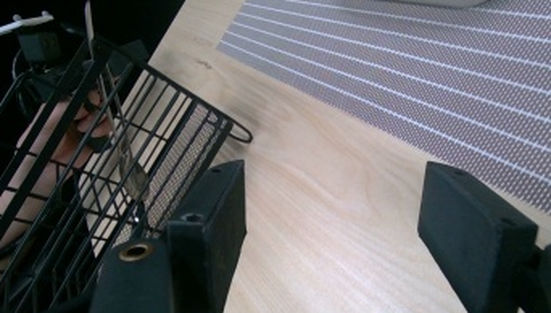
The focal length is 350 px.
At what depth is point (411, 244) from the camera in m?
0.175

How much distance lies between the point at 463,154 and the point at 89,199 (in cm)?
50.0

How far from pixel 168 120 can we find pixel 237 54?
12.4cm

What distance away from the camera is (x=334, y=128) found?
24.2 cm

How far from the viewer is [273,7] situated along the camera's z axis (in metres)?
0.363

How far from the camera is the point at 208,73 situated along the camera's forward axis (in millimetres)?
406

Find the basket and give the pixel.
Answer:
(79, 184)

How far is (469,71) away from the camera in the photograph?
18.6cm

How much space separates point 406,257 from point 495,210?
0.371 ft

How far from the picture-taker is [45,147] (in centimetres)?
21.7

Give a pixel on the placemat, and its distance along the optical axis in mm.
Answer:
(480, 70), 182 mm

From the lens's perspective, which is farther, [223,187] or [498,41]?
[498,41]

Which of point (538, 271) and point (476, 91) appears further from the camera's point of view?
point (476, 91)

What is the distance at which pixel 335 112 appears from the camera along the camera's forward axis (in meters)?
0.246

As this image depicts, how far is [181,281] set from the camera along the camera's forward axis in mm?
74

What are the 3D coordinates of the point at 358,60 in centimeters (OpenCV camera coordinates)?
(6.0, -6.9, 24.9)

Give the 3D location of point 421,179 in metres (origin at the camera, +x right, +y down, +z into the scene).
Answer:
(0.079, 0.013, 0.184)

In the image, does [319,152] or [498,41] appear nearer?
[498,41]

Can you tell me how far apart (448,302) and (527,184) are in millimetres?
64
